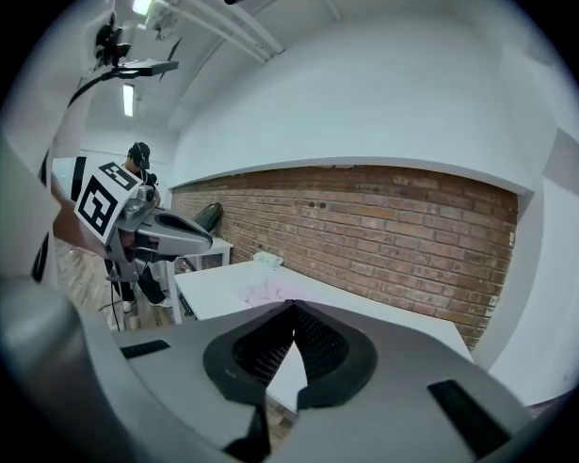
### depth of the spot at pixel (266,166) relative to the spot at pixel (353,277), how much more
Measure in inches. Reply in plain English.
Relative to the spot at pixel (353,277), the spot at pixel (266,166) is further back by 8.7 in.

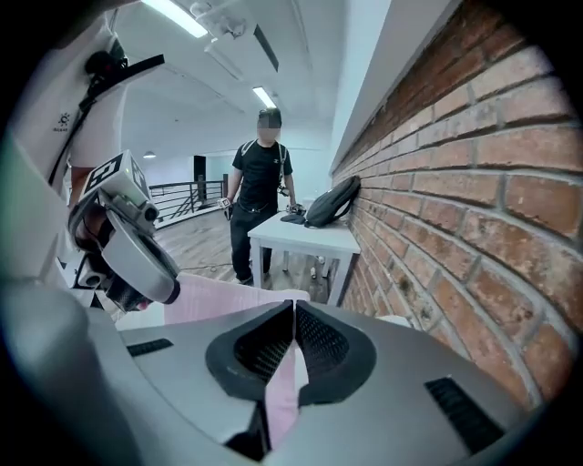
### depth of the spot at pixel (179,187) relative to the spot at pixel (311,219), how much more
Measure in inches. Reply in plain English.
Relative to the spot at pixel (311,219), the spot at pixel (179,187) is further back by 92.4 in.

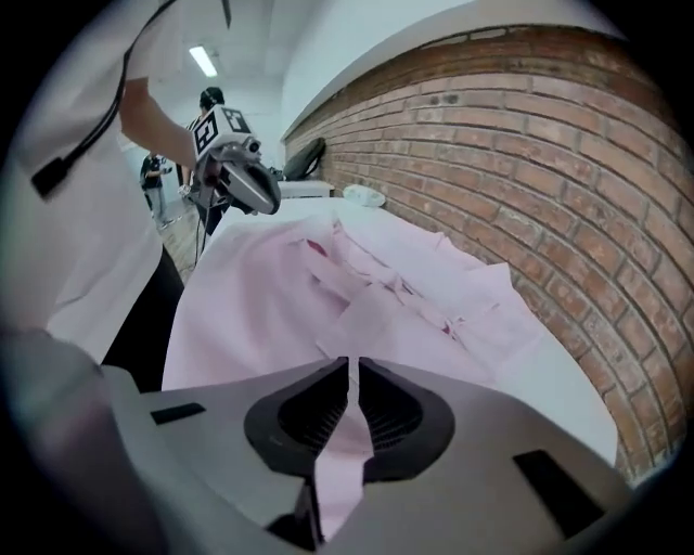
### depth of the spot at pixel (402,133) relative to the spot at pixel (354,416), how much more
Measure in inches. Reply in plain English.
Relative to the spot at pixel (354,416), the spot at pixel (402,133) is further back by 14.2 in.

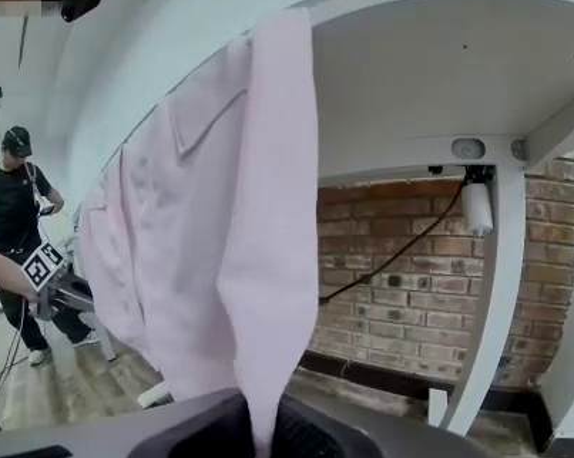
### depth of the spot at pixel (418,414) relative to the spot at pixel (211,423), how much more
Measure in inches. Reply in plain English.
Relative to the spot at pixel (211,423), the spot at pixel (418,414) is further back by 17.1 in.

